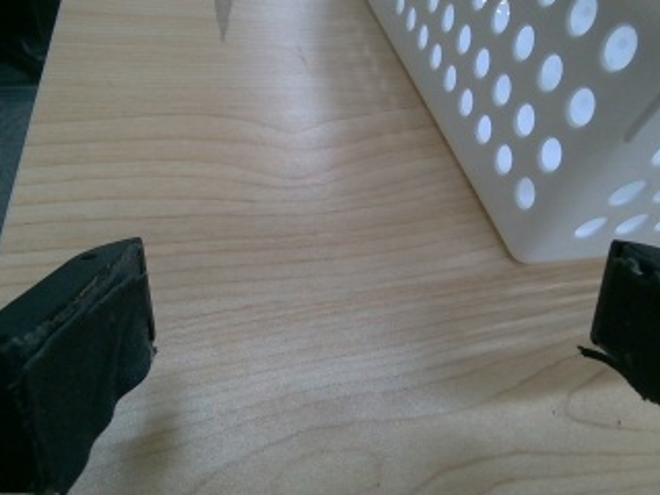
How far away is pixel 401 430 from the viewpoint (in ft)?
0.357

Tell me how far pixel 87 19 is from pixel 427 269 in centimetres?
18.5

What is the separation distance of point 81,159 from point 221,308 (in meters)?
0.074

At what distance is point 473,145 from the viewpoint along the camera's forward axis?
15.9 centimetres

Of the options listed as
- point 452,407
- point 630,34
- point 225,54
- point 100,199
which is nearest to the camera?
point 630,34

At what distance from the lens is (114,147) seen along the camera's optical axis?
0.152 metres

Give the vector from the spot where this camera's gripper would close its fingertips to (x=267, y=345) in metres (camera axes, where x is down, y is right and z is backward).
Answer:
(0.018, -0.025, -0.003)

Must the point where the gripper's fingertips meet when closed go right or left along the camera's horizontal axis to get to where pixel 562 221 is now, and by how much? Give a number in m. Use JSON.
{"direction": "right", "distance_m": 0.058}

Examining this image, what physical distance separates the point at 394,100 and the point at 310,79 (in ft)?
0.124

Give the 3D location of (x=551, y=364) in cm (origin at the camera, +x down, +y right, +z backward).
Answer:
(3.3, 6.2, -12.6)

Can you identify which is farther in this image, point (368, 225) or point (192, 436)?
point (368, 225)

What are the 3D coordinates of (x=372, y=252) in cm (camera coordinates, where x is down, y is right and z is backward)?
(0.2, 1.3, -14.1)

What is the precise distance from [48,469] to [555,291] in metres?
0.138

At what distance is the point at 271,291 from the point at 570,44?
100 mm

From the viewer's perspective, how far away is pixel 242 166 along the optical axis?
156mm

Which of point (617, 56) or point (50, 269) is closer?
point (617, 56)

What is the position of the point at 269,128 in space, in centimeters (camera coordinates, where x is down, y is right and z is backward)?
(-4.5, -2.3, -17.0)

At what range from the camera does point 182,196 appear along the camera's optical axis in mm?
143

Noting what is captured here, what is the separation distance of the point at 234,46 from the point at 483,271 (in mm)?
147

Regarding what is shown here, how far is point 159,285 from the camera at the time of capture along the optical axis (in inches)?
4.85

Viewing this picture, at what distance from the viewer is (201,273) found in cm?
12.7

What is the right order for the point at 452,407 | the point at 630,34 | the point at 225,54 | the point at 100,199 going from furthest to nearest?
the point at 225,54 → the point at 100,199 → the point at 452,407 → the point at 630,34

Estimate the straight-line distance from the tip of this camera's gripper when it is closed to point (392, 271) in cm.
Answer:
2.7

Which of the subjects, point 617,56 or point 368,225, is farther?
point 368,225

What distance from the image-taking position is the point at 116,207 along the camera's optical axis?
0.137 metres

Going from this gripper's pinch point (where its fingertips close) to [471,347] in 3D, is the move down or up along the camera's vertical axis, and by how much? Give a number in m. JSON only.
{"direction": "down", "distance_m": 0.021}

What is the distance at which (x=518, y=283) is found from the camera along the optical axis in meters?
0.142
